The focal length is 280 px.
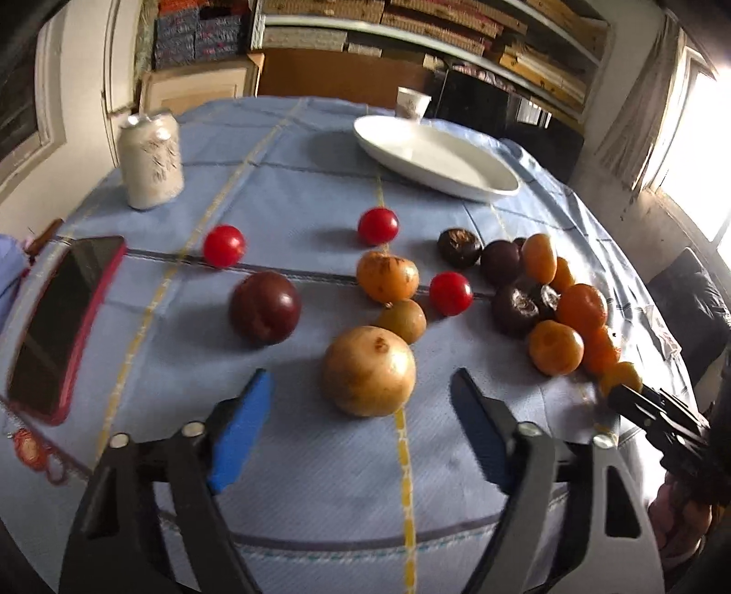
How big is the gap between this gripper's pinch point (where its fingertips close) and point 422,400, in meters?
0.04

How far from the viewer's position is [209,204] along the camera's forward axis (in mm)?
222

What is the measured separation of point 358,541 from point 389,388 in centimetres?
7.1

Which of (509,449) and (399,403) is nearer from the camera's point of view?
(509,449)

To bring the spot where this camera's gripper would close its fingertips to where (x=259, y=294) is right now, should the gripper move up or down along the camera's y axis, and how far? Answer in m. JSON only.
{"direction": "up", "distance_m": 0.038}

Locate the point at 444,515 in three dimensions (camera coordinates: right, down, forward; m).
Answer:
(0.038, 0.097, 0.096)

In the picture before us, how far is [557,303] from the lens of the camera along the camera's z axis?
0.20m

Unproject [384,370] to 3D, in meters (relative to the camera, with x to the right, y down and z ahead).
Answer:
(0.010, 0.029, 0.116)

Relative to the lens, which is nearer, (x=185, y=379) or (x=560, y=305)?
(x=185, y=379)

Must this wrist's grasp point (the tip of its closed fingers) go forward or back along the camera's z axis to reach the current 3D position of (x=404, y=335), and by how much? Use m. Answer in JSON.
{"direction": "forward", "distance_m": 0.024}

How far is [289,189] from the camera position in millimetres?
258

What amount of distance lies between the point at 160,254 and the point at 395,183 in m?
0.26

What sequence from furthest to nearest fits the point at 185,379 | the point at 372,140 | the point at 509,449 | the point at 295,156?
the point at 372,140 > the point at 295,156 > the point at 185,379 > the point at 509,449

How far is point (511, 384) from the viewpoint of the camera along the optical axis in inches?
6.22

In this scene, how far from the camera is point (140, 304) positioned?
14.4 cm

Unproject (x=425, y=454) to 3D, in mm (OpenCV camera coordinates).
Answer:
(31, 75, 120)

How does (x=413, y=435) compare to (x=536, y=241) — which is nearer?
(x=413, y=435)

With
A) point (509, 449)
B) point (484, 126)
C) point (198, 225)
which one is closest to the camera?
point (509, 449)

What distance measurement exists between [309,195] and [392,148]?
0.657ft

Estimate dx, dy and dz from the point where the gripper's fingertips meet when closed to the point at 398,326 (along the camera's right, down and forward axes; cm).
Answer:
(2.0, -2.1, 2.3)

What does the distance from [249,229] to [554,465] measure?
0.23 m

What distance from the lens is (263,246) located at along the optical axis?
7.85 inches

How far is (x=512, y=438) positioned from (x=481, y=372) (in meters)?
0.10

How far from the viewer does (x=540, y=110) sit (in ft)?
3.32

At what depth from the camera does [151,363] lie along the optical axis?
123 mm

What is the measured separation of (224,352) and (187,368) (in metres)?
0.02

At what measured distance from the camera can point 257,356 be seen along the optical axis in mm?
143
